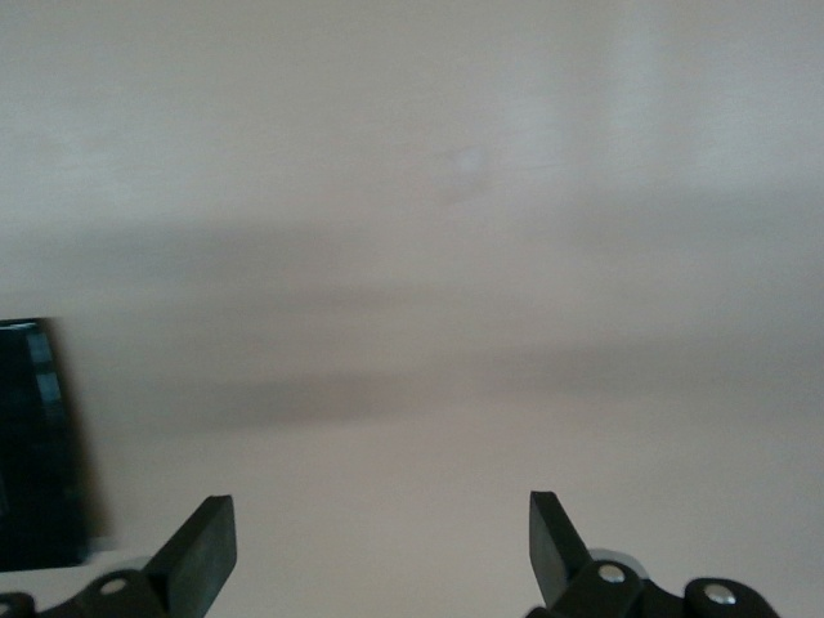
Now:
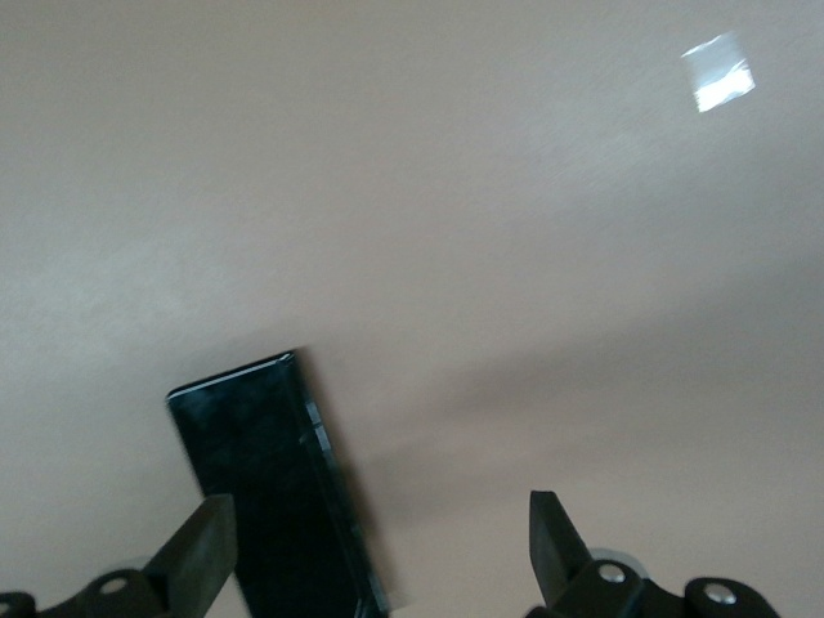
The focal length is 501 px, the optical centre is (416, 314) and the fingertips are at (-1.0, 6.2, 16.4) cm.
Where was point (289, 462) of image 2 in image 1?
[13, 417]
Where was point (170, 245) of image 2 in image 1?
out of view
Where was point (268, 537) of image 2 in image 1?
out of view
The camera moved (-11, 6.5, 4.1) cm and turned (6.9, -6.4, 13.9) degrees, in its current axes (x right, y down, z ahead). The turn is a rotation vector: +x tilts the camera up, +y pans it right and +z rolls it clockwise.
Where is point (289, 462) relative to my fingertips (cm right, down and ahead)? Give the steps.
In image 1: (13, 417)
Lens distortion: small
Corrected for the turn = (13, 417) rotated by (-6.9, 6.4, -13.9) degrees = (124, 556)
Parallax in x = 124 − 289 = -165 px
Pixels from centre = 124 − 416 = -292 px
Depth = (focal length × move right − pixels from centre × move ahead) ÷ parallax = (501 × (-11) − (-292) × 4.1) ÷ (-165) = (-5511 − (-1197.2)) ÷ (-165) = -4313.8 ÷ (-165) = 26.1 cm
Right of the camera = (x − centre x) × depth ÷ focal length = (289 − 416) × 26.1 ÷ 501 = -6.6 cm
Down from the camera = (y − centre y) × depth ÷ focal length = (462 − 314) × 26.1 ÷ 501 = 7.7 cm
Offset = (right, down, depth) − fingertips = (-6.6, 7.7, 26.1) − (-1.0, 6.2, 16.4) = (-5.6, 1.5, 9.7) cm
Would the fingertips close on that exact spot? no
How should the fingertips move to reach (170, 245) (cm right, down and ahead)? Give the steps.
In image 1: out of view, so can't triangulate
Estimated depth ≈ 25.2 cm
Right of the camera = (x − centre x) × depth ÷ focal length = (170 − 416) × 25.2 ÷ 501 = -12.4 cm
Down from the camera = (y − centre y) × depth ÷ focal length = (245 − 314) × 25.2 ÷ 501 = -3.5 cm
Offset = (right, down, depth) − fingertips = (-12.4, -3.5, 25.2) − (-1.0, 6.2, 16.4) = (-11.4, -9.7, 8.8) cm
Would the fingertips close on that exact spot? no
